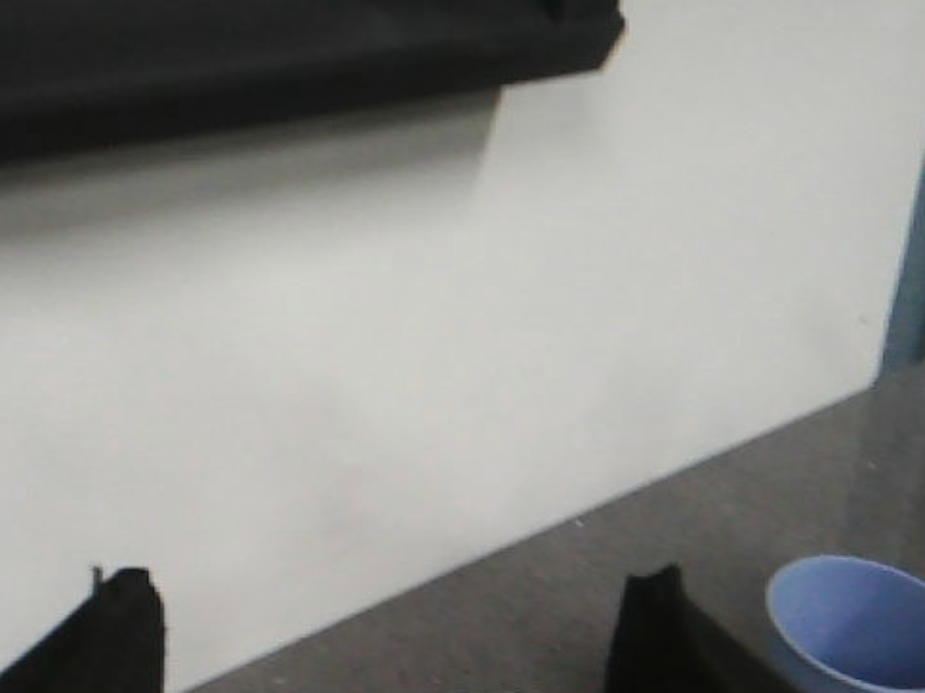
side offset the cup @ <870, 638>: Right 21.9 cm.
fingertips to the cup @ <870, 638> along approach axis: 25.8 cm.
